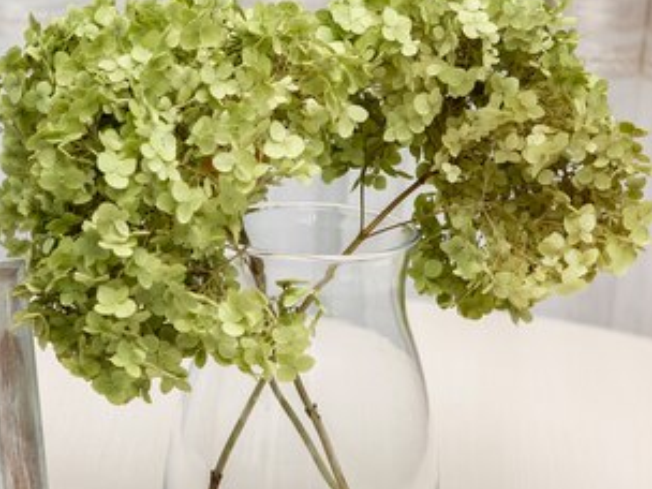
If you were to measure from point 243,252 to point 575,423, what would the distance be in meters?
0.46

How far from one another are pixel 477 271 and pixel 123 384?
0.19 meters

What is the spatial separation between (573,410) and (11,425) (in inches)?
20.0

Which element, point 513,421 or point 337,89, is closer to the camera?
point 337,89

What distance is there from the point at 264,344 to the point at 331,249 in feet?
0.47

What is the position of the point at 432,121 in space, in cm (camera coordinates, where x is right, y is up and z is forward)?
(5, 6, 88)

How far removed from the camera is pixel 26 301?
2.92 feet

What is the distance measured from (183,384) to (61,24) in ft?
0.59

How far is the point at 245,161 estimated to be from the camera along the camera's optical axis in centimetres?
77

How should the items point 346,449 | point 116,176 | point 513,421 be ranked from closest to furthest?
point 116,176, point 346,449, point 513,421

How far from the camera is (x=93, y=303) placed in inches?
31.5

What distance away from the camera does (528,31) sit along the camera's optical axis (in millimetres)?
865

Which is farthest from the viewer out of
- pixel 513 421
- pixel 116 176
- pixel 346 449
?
pixel 513 421

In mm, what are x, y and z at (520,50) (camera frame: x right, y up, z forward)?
(95, 95, 873)

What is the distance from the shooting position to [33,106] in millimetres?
822

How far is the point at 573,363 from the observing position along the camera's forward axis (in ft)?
4.46

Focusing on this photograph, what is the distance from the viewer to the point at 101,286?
0.78m

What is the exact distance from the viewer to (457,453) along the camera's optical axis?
1.17m

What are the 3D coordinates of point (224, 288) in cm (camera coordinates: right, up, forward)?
(-5, -2, 81)

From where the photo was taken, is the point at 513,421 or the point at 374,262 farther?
the point at 513,421

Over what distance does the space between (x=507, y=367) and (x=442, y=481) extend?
24 centimetres

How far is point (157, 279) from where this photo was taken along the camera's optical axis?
770mm
